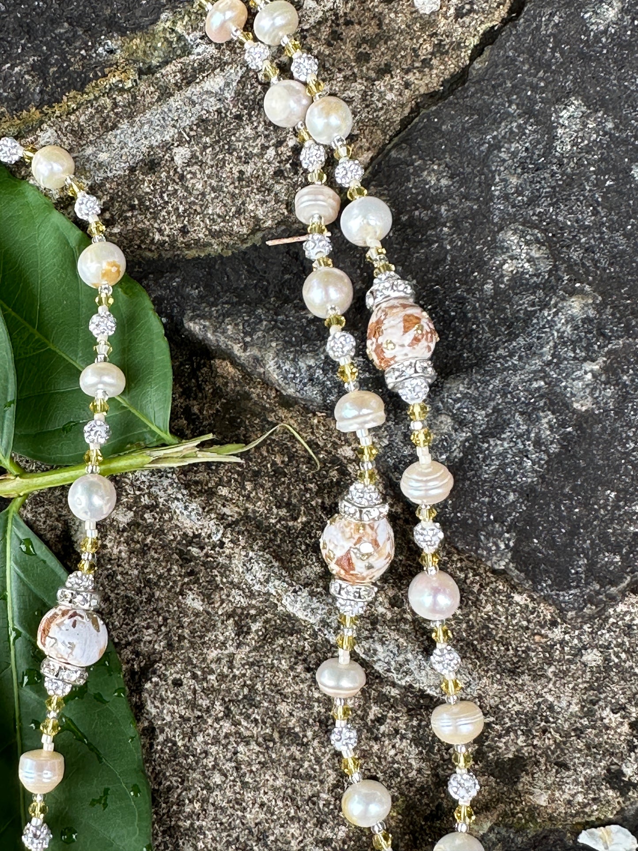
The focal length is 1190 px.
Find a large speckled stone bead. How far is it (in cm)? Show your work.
Pixel: (399, 334)
Opposite edges: (367, 349), (430, 319)
Apparent size = √((430 − 367)² + (349 − 319)²) = 70 px
Actual size ≈ 1.1 cm
Distance from the camera = focal length × actual size ÷ apparent size = 1190 × 1.1 ÷ 70 = 18.7 cm
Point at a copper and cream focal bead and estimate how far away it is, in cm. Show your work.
Pixel: (357, 548)
Opposite edges: (320, 541), (393, 555)
Apparent size = √((393 − 320)² + (555 − 541)²) = 74 px
Actual size ≈ 1.2 cm
Distance from the camera = focal length × actual size ÷ apparent size = 1190 × 1.2 ÷ 74 = 19.3 cm
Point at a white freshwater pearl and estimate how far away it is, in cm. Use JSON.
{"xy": [426, 482], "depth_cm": 19.3}
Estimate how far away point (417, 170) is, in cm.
20.3
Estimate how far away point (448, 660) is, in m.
0.197
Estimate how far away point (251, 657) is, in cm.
20.8
